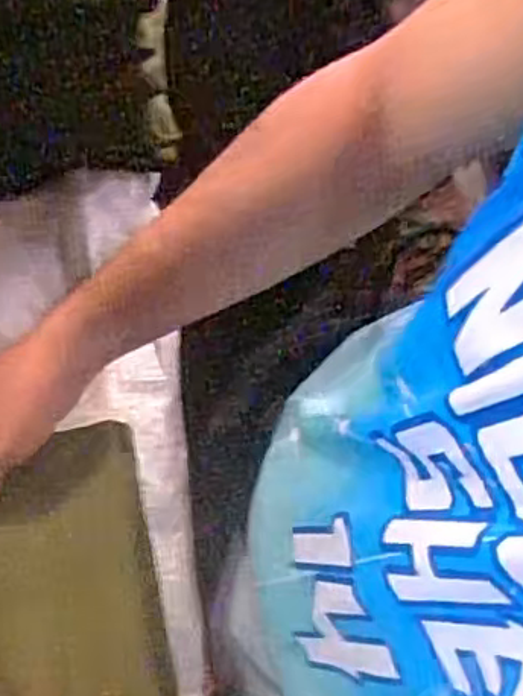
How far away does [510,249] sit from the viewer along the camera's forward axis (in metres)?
0.302

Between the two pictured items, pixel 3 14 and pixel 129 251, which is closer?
pixel 129 251

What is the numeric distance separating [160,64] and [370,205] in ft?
0.704

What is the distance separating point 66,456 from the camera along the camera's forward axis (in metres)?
0.551

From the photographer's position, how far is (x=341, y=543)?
1.364 ft

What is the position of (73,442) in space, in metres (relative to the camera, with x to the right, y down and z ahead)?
(-0.125, 0.063, 0.554)

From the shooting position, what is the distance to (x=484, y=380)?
0.304 meters

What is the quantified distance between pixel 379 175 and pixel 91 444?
243 millimetres

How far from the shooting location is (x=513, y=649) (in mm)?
321

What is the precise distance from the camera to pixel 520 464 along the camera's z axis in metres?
0.298

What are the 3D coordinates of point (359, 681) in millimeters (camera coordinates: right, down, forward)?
(50, 170, 422)

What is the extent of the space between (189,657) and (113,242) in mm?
325

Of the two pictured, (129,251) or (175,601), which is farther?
(175,601)

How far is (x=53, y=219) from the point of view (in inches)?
26.73

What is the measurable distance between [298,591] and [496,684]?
0.153 meters

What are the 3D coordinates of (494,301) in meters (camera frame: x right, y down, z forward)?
(0.078, -0.014, 0.307)

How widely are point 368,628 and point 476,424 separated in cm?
13.9

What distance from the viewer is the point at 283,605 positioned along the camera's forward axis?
48.8 cm

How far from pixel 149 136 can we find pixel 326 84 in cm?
23.3

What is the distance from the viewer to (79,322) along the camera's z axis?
50.7cm
